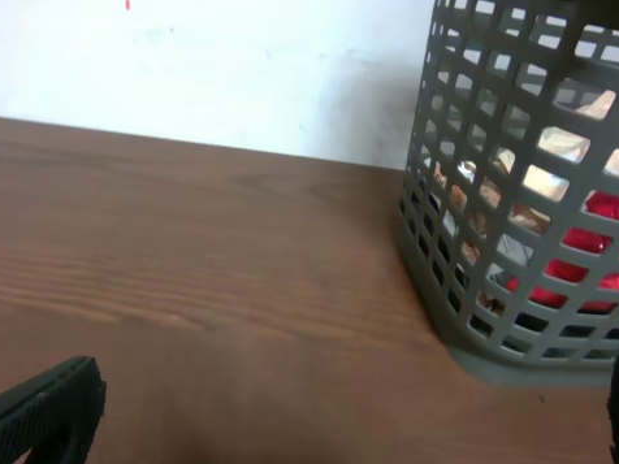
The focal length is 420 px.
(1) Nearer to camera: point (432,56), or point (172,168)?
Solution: point (432,56)
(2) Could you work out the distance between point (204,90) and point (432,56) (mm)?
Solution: 325
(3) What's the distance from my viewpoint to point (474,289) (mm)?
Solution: 285
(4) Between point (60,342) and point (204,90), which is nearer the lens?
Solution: point (60,342)
